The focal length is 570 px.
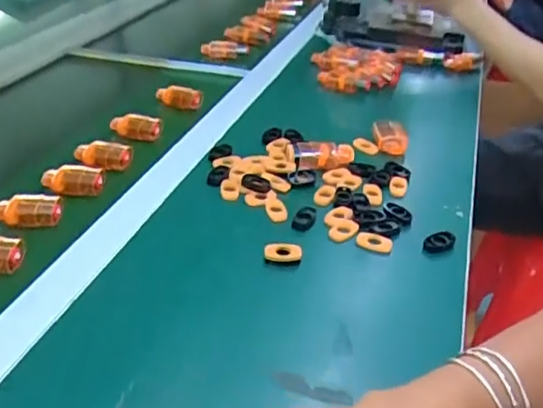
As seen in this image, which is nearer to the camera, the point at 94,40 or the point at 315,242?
the point at 315,242

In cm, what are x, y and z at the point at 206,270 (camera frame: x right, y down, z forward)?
(-5.7, 5.9, 50.6)

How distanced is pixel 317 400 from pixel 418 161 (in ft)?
1.936

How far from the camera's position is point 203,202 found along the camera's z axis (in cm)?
57.0

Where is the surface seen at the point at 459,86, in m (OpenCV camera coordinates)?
(0.320, -0.200, 0.978)

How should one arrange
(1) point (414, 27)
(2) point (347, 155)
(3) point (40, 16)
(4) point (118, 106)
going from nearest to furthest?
(2) point (347, 155) → (1) point (414, 27) → (4) point (118, 106) → (3) point (40, 16)

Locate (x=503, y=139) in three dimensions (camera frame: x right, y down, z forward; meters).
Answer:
(0.420, -0.116, 1.037)

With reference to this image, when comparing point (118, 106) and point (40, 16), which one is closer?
point (118, 106)

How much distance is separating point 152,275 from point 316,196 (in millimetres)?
193

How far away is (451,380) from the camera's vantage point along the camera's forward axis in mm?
327

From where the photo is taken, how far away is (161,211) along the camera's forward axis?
0.545m

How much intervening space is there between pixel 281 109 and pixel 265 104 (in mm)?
33

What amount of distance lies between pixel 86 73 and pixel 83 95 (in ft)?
0.231

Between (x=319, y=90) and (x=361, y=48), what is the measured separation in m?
0.170

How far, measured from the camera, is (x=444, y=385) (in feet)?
1.055

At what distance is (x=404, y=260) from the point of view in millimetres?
532

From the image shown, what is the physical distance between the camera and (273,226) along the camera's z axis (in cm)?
55.0

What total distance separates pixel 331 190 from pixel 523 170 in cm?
51.6

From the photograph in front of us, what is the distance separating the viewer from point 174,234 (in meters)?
0.525

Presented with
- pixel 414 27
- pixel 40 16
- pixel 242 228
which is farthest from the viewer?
pixel 40 16

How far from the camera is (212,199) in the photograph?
1.890 ft

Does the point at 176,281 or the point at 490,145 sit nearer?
the point at 176,281

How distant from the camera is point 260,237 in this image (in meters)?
0.540
